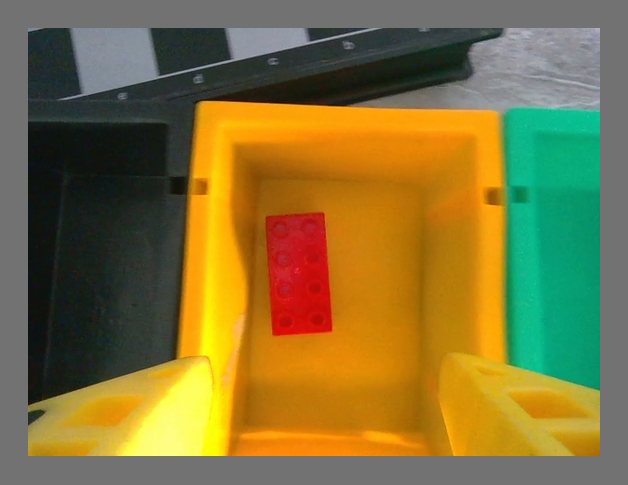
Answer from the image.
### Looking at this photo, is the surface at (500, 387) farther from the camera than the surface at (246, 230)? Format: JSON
{"estimate": false}

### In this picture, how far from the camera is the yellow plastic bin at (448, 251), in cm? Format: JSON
{"estimate_cm": 16.4}

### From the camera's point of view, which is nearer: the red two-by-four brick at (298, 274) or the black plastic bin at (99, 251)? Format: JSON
{"estimate": "red two-by-four brick"}

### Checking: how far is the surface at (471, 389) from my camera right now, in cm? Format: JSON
{"estimate_cm": 7.3}

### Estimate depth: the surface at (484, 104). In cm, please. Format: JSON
{"estimate_cm": 21.6}

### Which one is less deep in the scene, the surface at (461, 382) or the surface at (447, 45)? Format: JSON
{"estimate": "surface at (461, 382)"}

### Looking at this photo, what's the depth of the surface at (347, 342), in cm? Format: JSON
{"estimate_cm": 20.0}

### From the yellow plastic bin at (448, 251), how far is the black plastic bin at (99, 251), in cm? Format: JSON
{"estimate_cm": 19.8}

